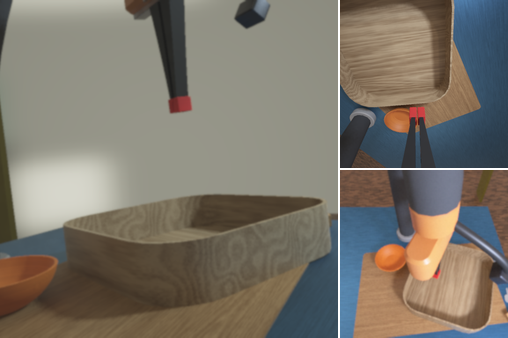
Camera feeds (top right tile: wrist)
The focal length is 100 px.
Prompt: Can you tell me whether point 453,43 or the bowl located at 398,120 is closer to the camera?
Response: point 453,43

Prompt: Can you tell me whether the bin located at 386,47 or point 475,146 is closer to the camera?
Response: bin located at 386,47

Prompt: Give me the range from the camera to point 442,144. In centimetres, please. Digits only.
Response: 49.9

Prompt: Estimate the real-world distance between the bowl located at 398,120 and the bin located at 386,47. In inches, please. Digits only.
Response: 10.6

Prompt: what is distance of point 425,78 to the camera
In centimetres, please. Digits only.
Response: 30.8

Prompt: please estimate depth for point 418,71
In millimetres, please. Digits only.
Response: 295

